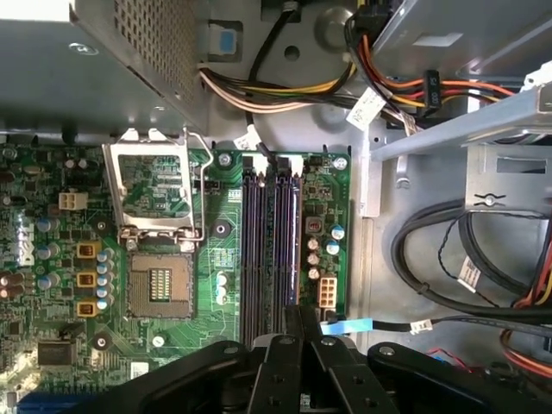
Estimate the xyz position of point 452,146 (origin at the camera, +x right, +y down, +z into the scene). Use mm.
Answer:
(93, -34, 178)

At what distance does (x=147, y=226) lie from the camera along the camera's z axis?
20.4 centimetres

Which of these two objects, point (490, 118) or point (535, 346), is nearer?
point (490, 118)

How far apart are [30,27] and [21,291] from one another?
19.7 cm

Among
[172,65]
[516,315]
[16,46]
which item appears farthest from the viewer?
[516,315]

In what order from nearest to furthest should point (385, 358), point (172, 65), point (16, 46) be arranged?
1. point (16, 46)
2. point (385, 358)
3. point (172, 65)

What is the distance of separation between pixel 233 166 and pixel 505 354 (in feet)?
0.673

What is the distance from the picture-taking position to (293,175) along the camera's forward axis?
20.0 centimetres

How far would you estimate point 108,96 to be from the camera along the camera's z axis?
12.6cm

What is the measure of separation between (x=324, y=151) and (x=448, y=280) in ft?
0.404

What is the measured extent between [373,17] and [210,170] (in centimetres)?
12.0

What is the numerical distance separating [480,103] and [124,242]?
0.791 feet

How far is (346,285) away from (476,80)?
14.7cm

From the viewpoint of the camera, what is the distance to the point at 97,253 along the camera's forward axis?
0.688 feet

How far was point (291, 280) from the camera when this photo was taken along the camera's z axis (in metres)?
0.205

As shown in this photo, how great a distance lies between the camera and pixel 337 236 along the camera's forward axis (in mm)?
208

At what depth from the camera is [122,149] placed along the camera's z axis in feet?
0.614

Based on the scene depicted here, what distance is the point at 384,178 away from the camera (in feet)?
0.747

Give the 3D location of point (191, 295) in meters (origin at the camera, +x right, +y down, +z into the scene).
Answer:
(-0.053, 0.053, 0.212)

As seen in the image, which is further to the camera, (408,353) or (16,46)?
(408,353)

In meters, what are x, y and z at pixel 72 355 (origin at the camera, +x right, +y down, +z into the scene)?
(-0.130, 0.092, 0.215)

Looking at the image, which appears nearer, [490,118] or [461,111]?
[490,118]

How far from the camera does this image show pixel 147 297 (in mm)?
213
